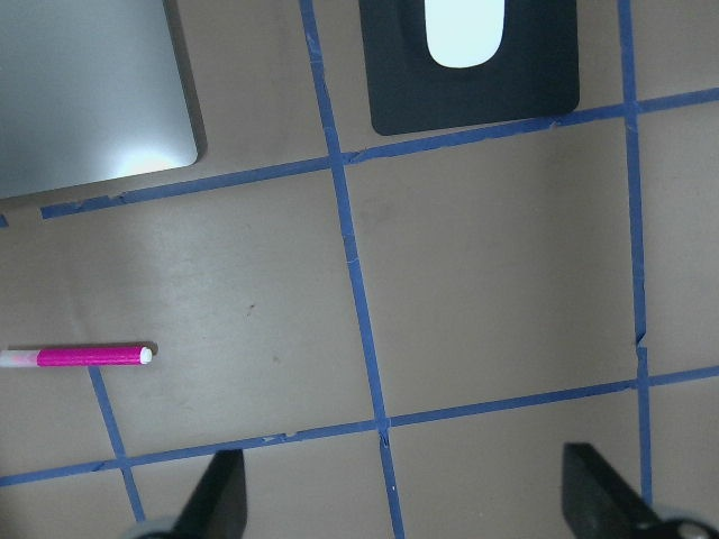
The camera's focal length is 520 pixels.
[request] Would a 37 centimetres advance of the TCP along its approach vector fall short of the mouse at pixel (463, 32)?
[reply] no
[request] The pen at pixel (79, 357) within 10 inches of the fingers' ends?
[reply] no
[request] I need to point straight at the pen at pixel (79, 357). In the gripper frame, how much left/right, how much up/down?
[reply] 25.8 centimetres to the left, 5.1 centimetres down
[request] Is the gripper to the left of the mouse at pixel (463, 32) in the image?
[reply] yes
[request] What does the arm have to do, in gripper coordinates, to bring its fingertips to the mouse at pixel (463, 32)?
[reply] 6.2 centimetres to the right, 20.7 centimetres up, 24.9 centimetres forward
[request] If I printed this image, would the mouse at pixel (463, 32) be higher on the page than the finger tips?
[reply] yes
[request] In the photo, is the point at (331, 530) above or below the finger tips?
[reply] below
